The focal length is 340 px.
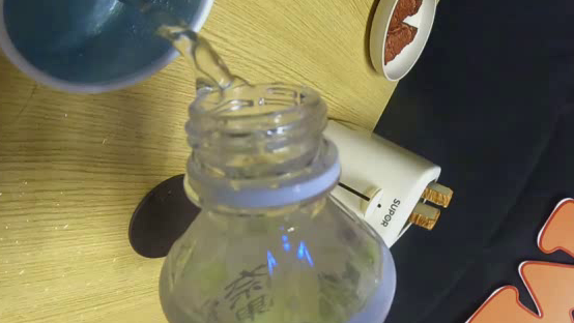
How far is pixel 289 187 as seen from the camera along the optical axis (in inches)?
2.68

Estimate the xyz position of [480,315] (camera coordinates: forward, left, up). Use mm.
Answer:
(500, -366, -320)

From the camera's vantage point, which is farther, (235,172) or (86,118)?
(86,118)

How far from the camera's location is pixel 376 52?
16.87 inches

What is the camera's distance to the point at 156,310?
356 mm

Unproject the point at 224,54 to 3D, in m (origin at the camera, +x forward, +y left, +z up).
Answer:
(0.276, 0.053, 0.107)

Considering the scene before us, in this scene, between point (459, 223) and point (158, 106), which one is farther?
point (459, 223)

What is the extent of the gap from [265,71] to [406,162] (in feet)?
0.697

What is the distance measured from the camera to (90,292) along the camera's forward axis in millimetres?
255

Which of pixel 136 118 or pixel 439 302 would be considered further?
pixel 439 302

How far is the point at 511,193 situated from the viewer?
51.7cm

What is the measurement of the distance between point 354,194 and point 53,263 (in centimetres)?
31.8

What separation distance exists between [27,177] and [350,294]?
21.2 cm

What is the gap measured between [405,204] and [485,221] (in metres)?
0.283

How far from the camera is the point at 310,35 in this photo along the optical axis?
1.138ft

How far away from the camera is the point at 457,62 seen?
0.596 metres

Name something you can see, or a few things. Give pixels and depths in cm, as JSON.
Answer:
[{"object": "tilted bottle", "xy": [276, 271], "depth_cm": 7.2}]

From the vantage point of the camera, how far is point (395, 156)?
0.411 meters
